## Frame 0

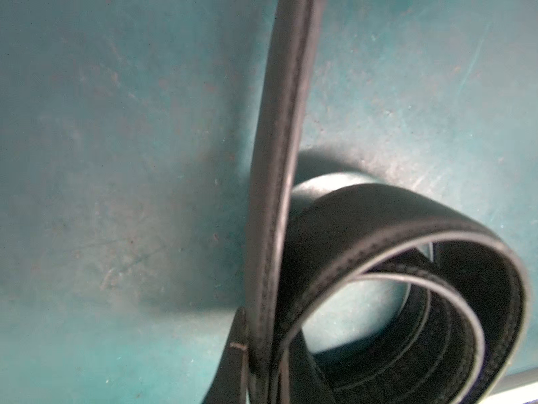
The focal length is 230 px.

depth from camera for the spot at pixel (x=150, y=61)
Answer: About 7.9 centimeters.
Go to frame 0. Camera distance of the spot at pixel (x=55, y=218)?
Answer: Estimated at 8.8 centimeters.
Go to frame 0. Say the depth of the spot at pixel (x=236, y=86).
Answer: Looks like 8.4 centimeters.
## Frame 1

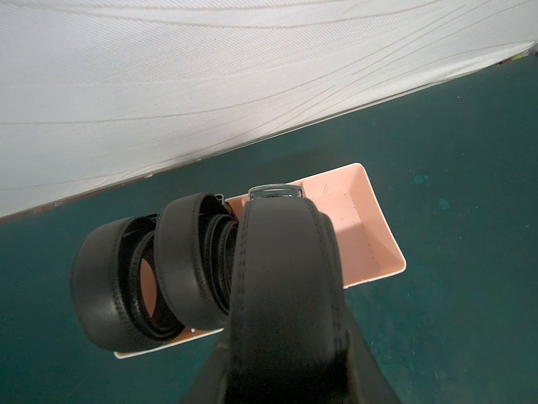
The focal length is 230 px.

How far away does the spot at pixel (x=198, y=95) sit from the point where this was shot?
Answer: About 29.1 centimeters from the camera.
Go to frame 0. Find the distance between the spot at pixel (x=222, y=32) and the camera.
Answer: The depth is 7.9 centimeters.
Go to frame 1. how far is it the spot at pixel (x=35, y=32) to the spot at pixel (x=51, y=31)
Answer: My estimate is 1.2 centimeters.
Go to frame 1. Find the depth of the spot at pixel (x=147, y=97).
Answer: It's 27.8 centimeters away.
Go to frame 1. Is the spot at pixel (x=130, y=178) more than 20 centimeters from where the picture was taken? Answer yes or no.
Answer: yes
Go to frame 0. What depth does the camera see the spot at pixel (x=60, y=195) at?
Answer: The spot at pixel (x=60, y=195) sits about 8.6 centimeters away.
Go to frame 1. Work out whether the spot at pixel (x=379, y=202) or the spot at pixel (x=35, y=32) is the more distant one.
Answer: Looks like the spot at pixel (x=379, y=202).
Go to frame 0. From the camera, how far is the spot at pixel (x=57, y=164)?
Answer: Somewhere near 8.3 centimeters.
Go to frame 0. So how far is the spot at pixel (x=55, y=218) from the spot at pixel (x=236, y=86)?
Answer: Around 9.0 centimeters.
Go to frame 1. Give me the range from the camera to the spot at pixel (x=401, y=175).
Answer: Depth: 31.6 centimeters.
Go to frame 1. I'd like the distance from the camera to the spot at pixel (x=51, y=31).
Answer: Maybe 20.4 centimeters.
